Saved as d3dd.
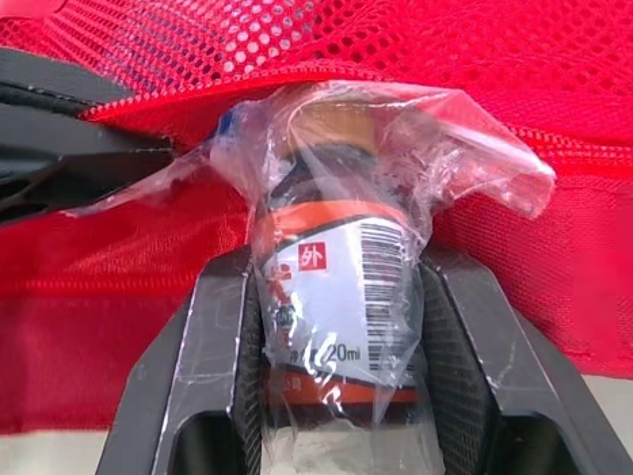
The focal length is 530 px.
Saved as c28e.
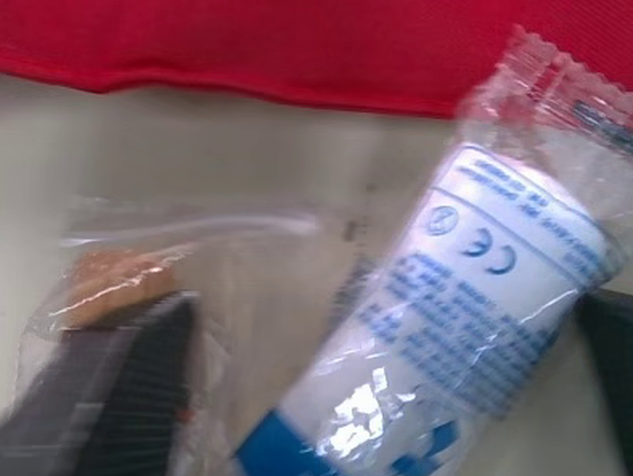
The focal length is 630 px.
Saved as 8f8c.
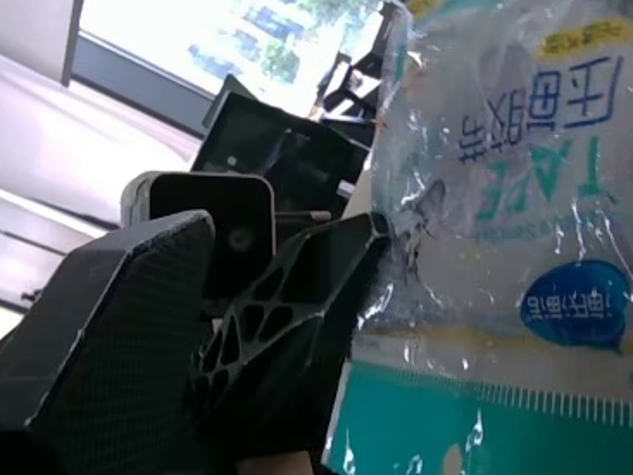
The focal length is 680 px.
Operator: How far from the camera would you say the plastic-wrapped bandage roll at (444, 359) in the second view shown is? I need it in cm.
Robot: 9.1 centimeters.
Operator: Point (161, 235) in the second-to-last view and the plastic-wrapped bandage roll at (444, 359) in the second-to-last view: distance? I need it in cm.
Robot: 5.8 centimeters.
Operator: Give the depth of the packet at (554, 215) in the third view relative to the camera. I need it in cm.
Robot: 10.2 centimeters.
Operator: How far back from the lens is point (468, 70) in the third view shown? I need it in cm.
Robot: 12.8 centimeters.
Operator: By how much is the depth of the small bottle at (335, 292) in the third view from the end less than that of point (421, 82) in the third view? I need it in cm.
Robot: 6.6 centimeters.
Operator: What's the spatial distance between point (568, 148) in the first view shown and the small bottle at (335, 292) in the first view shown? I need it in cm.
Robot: 5.2 centimeters.
